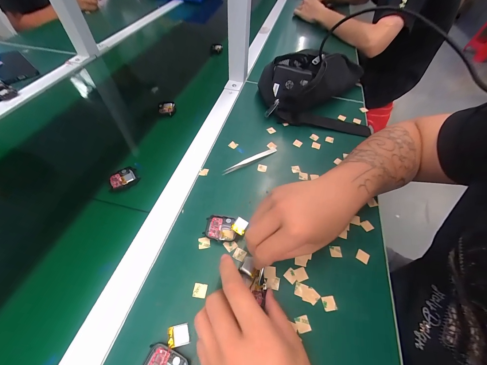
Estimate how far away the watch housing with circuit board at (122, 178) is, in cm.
35.2
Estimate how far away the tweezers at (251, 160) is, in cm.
38.6
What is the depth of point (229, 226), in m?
0.290
